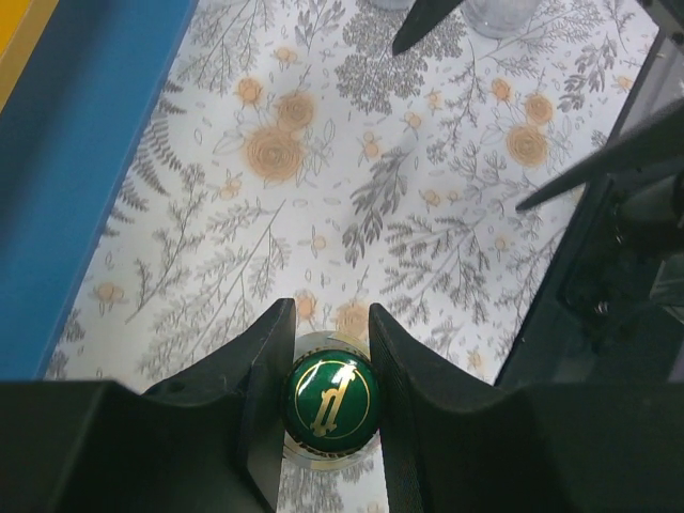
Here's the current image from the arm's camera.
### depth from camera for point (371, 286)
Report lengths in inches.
roughly 12.3 inches

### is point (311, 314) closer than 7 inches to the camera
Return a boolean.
false

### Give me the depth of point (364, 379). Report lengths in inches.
roughly 3.8 inches

